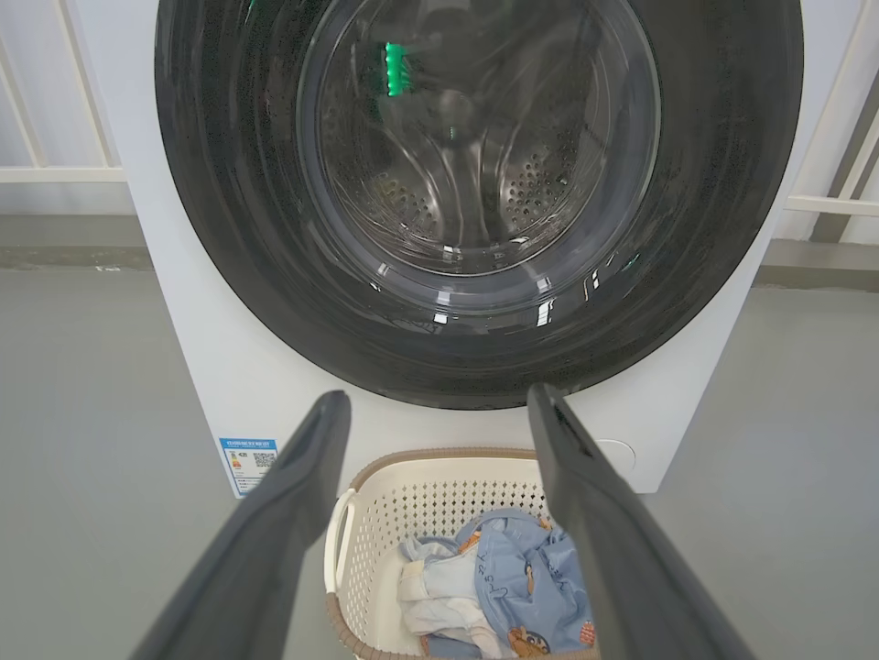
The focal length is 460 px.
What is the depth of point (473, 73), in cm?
37.7
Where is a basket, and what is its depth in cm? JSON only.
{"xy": [418, 493], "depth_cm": 53.9}
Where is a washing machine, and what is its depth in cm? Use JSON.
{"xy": [459, 184], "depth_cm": 43.5}
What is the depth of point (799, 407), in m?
0.82
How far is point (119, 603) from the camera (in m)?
0.48
